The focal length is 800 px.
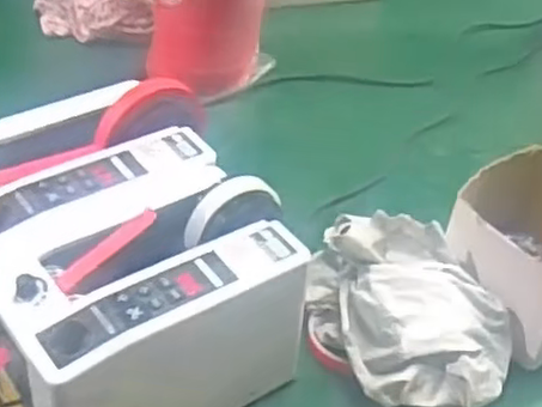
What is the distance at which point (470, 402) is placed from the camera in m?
0.633

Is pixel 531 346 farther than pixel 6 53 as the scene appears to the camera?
No

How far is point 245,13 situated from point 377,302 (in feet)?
1.438

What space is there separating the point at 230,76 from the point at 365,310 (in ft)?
1.397

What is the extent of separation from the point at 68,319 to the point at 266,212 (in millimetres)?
172

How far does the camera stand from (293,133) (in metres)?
0.964

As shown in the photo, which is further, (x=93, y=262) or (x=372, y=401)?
(x=372, y=401)

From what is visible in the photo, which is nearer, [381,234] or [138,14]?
[381,234]

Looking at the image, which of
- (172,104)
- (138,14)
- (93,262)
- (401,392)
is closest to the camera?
(93,262)

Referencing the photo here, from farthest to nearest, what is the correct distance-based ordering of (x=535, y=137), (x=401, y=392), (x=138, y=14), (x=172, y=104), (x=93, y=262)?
(x=138, y=14) > (x=535, y=137) > (x=172, y=104) > (x=401, y=392) > (x=93, y=262)

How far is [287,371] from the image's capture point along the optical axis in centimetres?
66.7

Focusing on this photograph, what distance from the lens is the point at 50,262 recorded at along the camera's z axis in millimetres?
575

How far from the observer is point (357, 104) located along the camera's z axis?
3.279 ft

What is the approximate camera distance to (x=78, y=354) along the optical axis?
1.672 feet

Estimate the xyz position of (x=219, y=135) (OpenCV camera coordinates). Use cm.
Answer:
(-6.0, -7.8, 94.1)

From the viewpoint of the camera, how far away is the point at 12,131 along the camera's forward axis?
688 millimetres

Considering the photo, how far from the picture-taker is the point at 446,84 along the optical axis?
3.306 feet

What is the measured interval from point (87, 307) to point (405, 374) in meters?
0.260

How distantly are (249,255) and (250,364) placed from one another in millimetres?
121

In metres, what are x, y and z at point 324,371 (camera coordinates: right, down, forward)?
(0.046, 0.143, 0.674)

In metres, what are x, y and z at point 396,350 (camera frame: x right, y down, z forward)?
(0.102, 0.119, 0.643)

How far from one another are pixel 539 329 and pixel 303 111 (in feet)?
1.406

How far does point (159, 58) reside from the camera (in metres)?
0.983
